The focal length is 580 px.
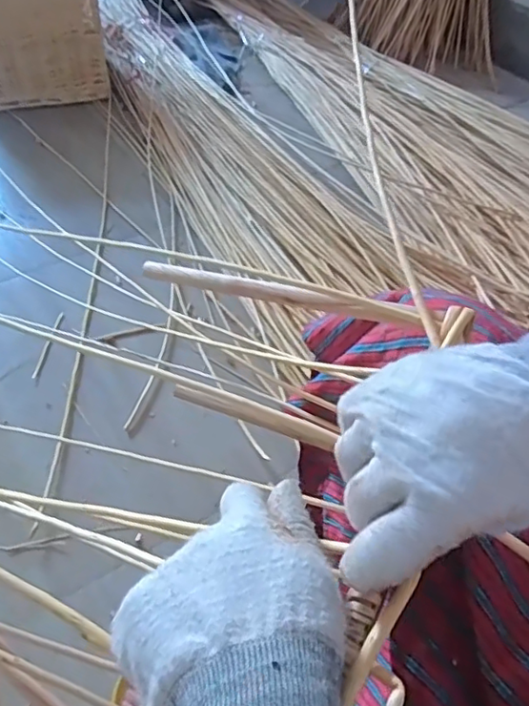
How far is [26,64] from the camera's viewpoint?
4.305ft

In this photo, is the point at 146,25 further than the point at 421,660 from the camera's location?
Yes

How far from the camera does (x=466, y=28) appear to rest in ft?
5.248

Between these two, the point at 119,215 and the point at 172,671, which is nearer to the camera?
the point at 172,671

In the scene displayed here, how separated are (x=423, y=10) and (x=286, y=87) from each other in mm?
450

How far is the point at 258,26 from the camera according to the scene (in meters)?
1.600

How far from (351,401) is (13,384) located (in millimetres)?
776

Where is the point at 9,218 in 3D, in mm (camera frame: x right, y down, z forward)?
(-528, -279, 1163)

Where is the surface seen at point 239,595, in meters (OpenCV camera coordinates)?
(-0.011, 0.101, 0.246)

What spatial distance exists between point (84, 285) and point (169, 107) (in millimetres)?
563

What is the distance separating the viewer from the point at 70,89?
54.64 inches

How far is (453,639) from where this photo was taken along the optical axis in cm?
42.0

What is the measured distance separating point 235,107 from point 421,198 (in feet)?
1.609

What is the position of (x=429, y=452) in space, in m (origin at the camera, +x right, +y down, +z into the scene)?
(0.067, 0.040, 0.242)

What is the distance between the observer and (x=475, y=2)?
156.9 centimetres

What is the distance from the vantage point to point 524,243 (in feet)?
3.601

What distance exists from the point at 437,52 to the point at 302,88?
0.482 meters

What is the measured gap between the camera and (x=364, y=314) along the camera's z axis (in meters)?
0.419

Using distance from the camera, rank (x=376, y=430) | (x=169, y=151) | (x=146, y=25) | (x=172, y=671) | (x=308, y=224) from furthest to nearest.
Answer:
(x=146, y=25), (x=169, y=151), (x=308, y=224), (x=376, y=430), (x=172, y=671)

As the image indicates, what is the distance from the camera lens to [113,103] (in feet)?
4.640

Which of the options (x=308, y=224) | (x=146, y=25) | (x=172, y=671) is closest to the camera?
(x=172, y=671)

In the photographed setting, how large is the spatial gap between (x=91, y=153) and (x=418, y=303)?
1123mm

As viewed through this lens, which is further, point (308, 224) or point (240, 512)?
point (308, 224)
